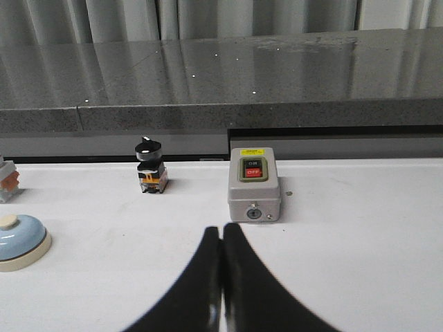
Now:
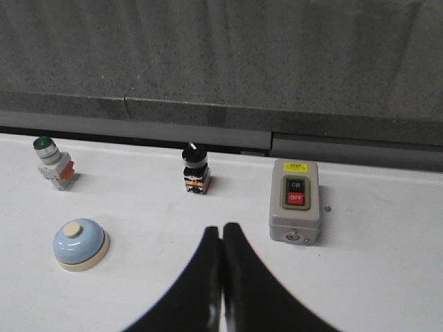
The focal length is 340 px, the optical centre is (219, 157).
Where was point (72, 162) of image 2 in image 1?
[17, 173]
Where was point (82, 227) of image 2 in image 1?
[19, 219]
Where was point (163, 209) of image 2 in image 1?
[115, 209]
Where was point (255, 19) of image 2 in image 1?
[208, 58]
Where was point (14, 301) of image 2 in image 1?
out of view
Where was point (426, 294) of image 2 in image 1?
[400, 251]
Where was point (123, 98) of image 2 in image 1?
[76, 107]
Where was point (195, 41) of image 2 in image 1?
[152, 72]
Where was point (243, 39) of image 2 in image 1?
[197, 68]
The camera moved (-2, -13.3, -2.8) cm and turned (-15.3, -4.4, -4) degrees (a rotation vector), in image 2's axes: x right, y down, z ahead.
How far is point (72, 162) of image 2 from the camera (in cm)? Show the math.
Match in image 1: (17, 173)
Lens distortion: small
With the camera's turn undone = (17, 173) rotated by (15.3, 4.4, 4) degrees = (48, 69)
Shift in y = 69 - 162 = -93 px
Pixels from centre = 69 - 157 = -88 px
Depth = (focal length × move down - pixels from centre × move ahead) / shift = (340 × (-13.3) - (-88) × (-2.8)) / (-93) = (-4522 - 246.4) / (-93) = -4768.4 / (-93) = 51.3 cm
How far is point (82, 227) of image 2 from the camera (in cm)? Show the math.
Match in image 1: (19, 219)
Lens distortion: small
With the camera's turn undone = (19, 219) rotated by (15.3, 4.4, 4) degrees = (53, 114)
Shift in y = 114 - 227 = -113 px
Pixels from centre = 114 - 157 = -43 px
Depth = (focal length × move down - pixels from centre × move ahead) / shift = (340 × (-13.3) - (-43) × (-2.8)) / (-113) = (-4522 - 120.4) / (-113) = -4642.4 / (-113) = 41.1 cm
